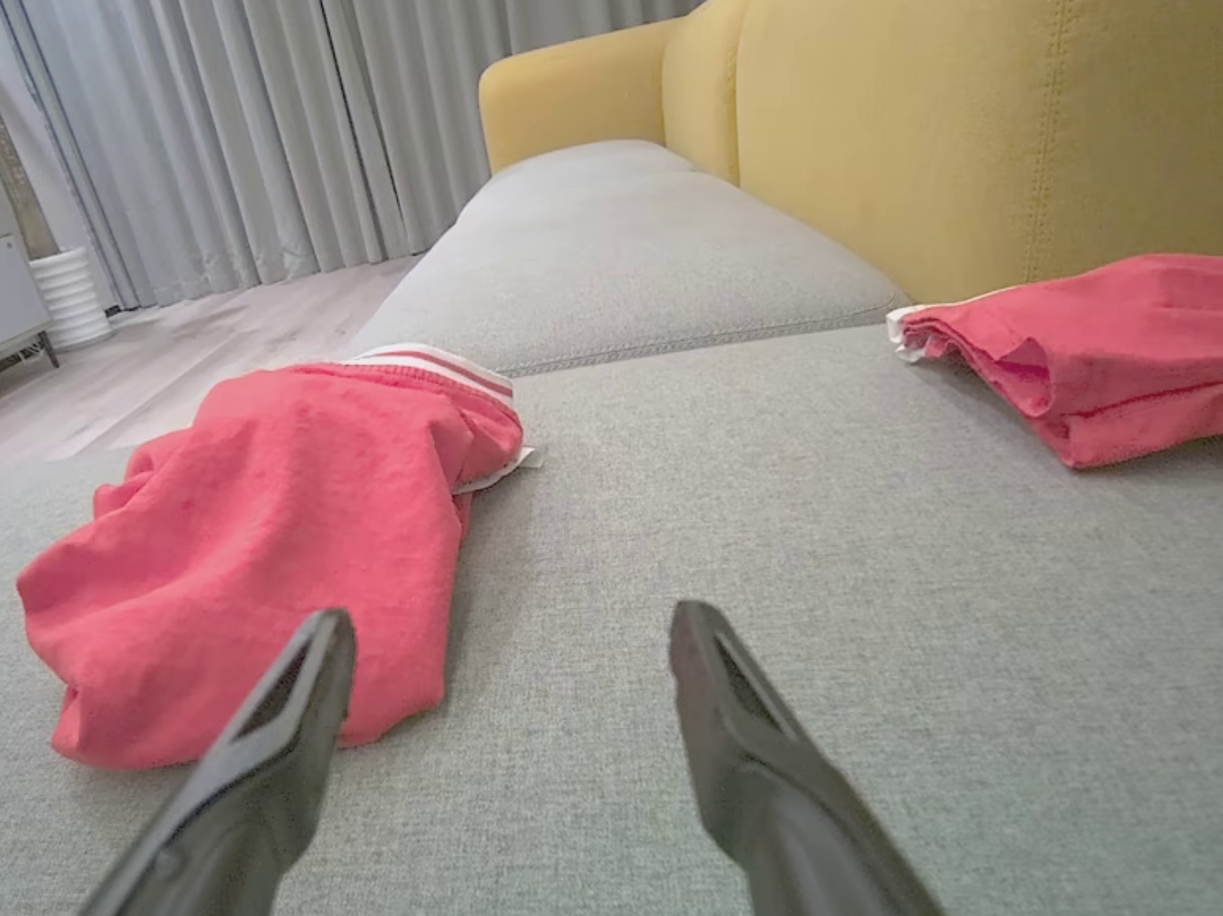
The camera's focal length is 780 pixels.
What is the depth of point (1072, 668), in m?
0.202
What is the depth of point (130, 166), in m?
3.631
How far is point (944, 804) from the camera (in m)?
0.181
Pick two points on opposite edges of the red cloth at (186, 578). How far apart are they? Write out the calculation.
True span ≈ 15.1 cm
Opposite edges: (24, 607), (463, 531)
Span in the image = √((463 - 24)² + (607 - 531)²) = 446 px
